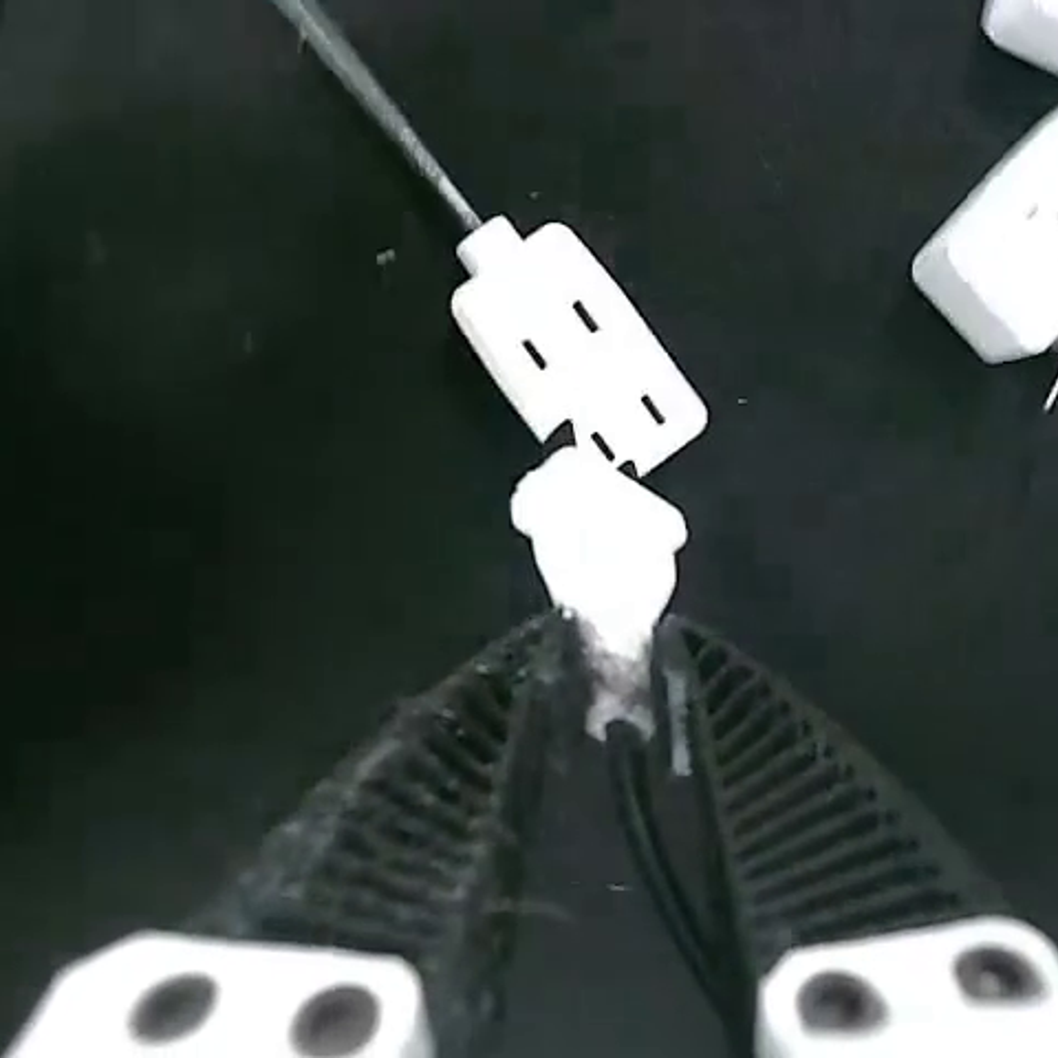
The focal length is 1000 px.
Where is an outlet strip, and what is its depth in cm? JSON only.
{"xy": [580, 351], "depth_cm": 19.1}
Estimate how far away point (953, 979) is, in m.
0.074
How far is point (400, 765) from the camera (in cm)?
9.9
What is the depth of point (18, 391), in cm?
18.9
